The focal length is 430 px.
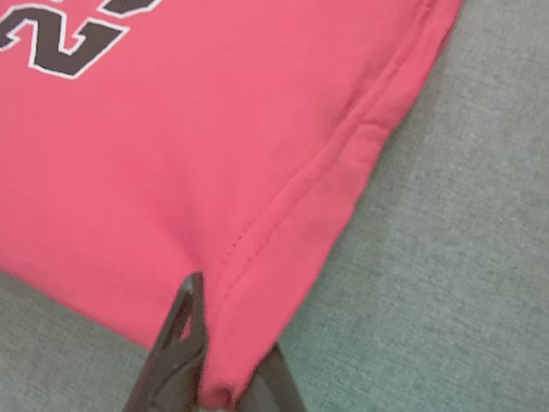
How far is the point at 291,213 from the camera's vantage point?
0.472 feet

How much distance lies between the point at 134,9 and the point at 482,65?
0.555 feet

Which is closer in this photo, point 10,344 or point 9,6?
point 10,344

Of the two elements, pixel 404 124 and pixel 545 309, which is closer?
pixel 545 309

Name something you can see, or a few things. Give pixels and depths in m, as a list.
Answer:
- red cloth [89, 148]: 0.175 m

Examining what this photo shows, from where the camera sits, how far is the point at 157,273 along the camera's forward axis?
0.140 metres

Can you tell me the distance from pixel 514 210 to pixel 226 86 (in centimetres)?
12.6

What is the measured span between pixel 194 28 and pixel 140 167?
82 millimetres

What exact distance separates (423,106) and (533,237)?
0.228 feet

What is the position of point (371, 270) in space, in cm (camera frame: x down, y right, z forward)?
(2.5, 3.6, 16.8)

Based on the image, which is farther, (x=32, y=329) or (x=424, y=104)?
(x=424, y=104)

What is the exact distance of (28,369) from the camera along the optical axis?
154 mm

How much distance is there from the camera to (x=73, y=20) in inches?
8.63

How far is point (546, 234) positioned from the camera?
0.573 ft

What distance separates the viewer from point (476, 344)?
15.7 cm

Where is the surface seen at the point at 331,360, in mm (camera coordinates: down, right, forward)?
(56, 21, 154)

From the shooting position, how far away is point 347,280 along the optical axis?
16.6 cm

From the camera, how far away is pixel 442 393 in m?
0.150
